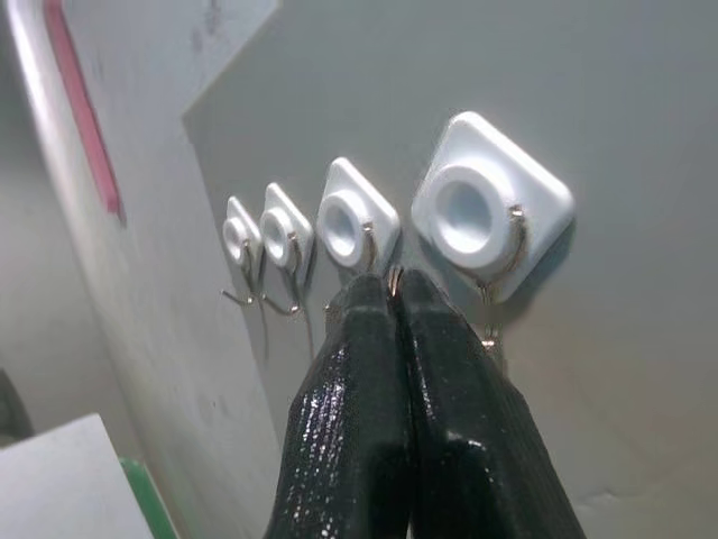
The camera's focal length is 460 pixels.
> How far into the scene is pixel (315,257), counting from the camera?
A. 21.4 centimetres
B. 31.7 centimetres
A.
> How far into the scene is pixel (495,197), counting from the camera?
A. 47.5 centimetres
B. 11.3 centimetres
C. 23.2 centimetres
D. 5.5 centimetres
B.
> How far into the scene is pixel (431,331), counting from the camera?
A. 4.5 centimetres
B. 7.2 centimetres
B.
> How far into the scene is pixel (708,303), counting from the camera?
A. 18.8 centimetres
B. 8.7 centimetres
B.
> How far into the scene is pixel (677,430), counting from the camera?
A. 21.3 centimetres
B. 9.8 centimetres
B.
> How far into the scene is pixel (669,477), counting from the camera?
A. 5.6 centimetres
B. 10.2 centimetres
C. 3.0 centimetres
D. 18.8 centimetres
B.
